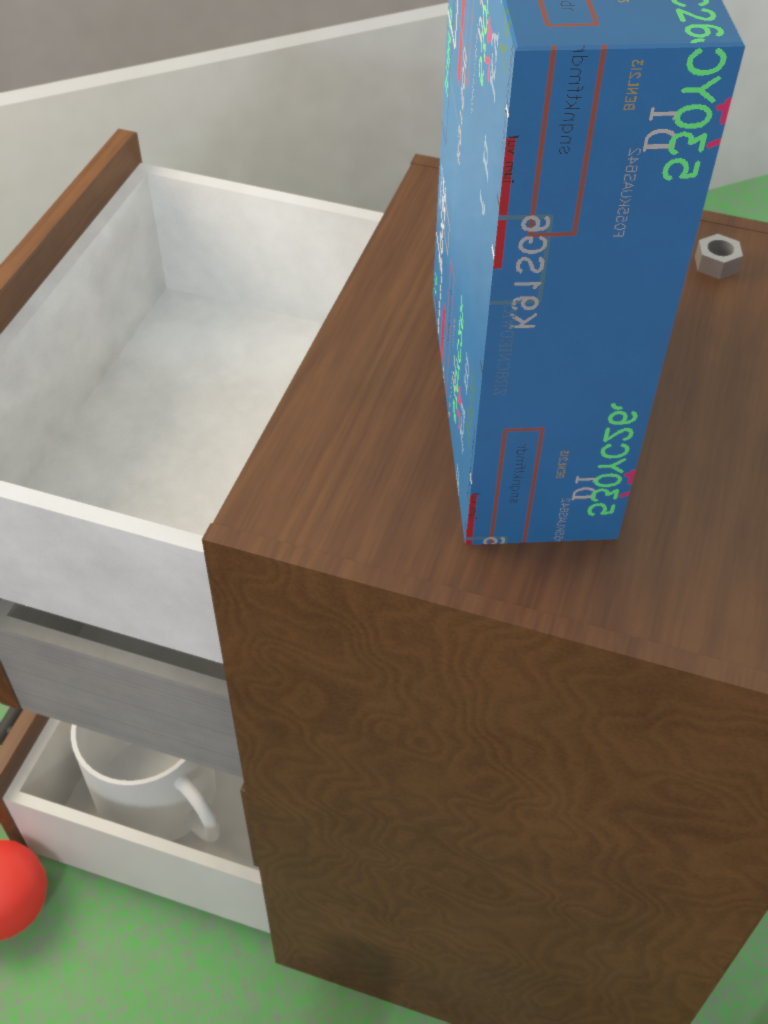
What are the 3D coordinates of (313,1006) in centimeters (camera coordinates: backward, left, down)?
(-79.6, 4.8, 33.6)

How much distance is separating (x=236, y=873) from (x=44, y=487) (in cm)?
29.5

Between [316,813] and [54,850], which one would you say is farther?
[54,850]

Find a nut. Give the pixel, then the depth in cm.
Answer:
[718, 256], 55.6 cm

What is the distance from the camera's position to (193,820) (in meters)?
0.84

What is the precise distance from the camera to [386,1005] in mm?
797

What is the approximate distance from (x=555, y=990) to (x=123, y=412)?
0.42 metres

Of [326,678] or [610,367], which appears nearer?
[610,367]

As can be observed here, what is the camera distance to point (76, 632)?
0.69 meters

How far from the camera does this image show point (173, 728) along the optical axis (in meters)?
0.62

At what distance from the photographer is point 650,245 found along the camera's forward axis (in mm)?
349

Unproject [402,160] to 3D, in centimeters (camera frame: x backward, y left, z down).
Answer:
(-119.7, -1.9, -35.9)

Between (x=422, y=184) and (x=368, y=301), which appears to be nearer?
(x=368, y=301)

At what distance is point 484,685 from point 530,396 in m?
0.13

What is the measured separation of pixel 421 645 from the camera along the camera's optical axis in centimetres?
46.0

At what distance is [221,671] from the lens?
68.3 centimetres

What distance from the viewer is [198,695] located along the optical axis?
23.11 inches

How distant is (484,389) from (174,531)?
16.9cm
